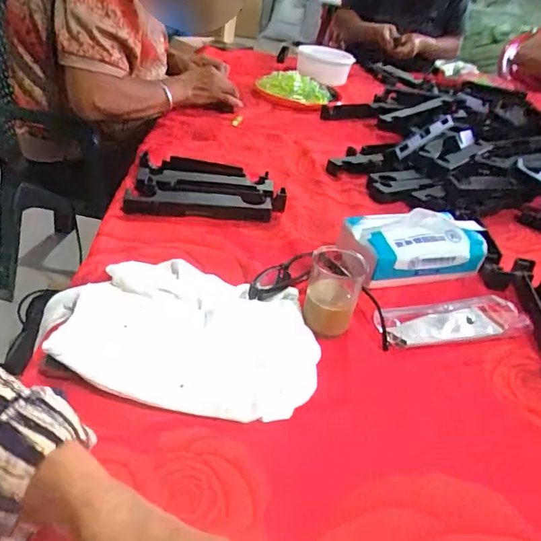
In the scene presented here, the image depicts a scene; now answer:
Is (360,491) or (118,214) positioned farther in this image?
(118,214)

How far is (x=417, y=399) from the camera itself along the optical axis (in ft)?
1.371

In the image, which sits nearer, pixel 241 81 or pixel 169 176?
pixel 169 176

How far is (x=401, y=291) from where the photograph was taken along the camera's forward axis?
1.833 ft

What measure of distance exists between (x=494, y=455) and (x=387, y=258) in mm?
224

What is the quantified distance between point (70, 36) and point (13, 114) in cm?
26.9

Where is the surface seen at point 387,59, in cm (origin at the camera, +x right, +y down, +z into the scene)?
(36.5, -65.6, 147.2)

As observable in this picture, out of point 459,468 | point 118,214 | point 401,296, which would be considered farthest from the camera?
point 118,214

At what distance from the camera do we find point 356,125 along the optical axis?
100.4 cm

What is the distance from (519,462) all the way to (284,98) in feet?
2.926

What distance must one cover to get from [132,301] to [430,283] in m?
0.346

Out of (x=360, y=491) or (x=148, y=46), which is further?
(x=148, y=46)

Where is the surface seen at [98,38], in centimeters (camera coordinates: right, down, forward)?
(-27.9, -37.6, 76.7)

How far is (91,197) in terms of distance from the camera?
1.016 metres

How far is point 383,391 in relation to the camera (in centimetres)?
42.2

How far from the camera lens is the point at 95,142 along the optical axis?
914 millimetres

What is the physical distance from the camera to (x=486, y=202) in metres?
0.731

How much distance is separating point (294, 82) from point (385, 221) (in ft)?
2.178

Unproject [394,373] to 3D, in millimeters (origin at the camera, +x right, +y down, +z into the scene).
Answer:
(116, 96, 441)

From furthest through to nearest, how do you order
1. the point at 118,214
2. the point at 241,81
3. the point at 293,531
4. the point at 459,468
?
the point at 241,81
the point at 118,214
the point at 459,468
the point at 293,531

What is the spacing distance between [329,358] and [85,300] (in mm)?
231

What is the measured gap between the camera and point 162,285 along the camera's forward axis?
46.5 cm

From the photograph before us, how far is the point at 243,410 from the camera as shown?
1.230 feet
